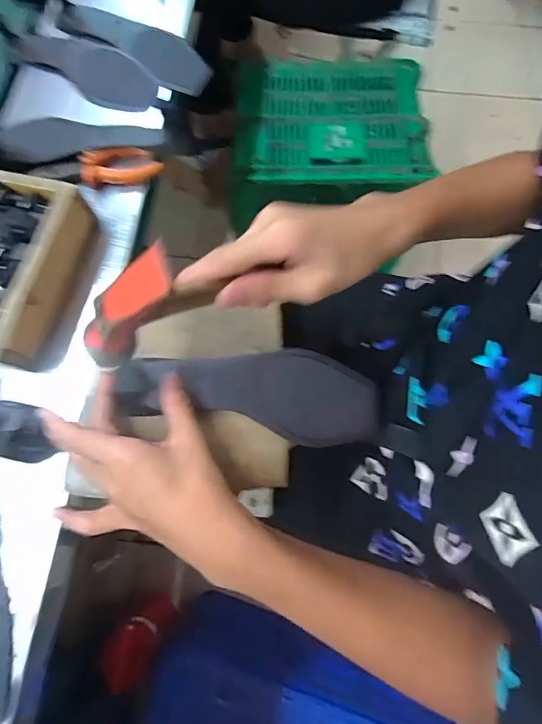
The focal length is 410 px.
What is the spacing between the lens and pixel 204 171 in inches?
43.90

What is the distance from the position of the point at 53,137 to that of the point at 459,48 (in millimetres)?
1726

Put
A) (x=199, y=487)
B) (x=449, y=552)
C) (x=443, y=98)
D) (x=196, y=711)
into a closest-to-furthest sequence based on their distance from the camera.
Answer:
(x=199, y=487) < (x=449, y=552) < (x=196, y=711) < (x=443, y=98)

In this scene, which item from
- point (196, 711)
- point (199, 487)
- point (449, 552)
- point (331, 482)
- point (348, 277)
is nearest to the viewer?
point (348, 277)

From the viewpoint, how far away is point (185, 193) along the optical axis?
115.1 cm

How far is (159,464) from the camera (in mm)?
319

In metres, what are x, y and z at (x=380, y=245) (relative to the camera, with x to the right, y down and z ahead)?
(0.075, -0.081, 0.266)

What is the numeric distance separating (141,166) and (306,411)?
1.089 ft

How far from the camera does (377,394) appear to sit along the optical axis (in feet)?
1.317

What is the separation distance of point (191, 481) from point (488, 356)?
0.809 ft

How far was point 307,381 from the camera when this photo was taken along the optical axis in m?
0.396

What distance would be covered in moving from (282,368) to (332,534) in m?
0.371

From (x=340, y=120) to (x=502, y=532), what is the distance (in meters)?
0.731

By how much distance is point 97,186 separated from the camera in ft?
1.482

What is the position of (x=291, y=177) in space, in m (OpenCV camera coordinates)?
(0.037, -0.339, 0.689)

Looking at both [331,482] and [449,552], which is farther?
[331,482]

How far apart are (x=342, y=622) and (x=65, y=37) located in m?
0.716

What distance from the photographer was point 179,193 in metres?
1.149

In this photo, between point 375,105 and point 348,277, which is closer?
point 348,277

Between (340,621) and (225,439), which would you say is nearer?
(340,621)

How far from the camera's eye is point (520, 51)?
142.9 cm

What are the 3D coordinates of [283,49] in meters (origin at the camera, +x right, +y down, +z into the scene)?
(0.036, -0.927, 1.057)

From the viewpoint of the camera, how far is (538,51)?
1434 millimetres
